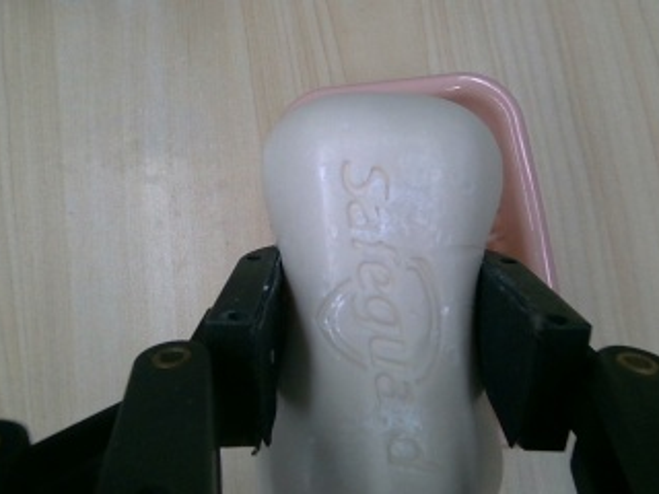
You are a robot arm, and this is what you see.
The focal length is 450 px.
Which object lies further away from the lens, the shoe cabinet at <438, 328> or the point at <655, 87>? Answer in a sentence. I can't spot any shoe cabinet.
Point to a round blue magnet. There isn't a round blue magnet in this view.
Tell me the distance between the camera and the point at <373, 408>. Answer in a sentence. The camera is separated from the point at <373, 408> by 7.0 cm.
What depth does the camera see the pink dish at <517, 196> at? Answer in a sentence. Relative to the camera, the pink dish at <517, 196> sits at a depth of 14.7 cm.
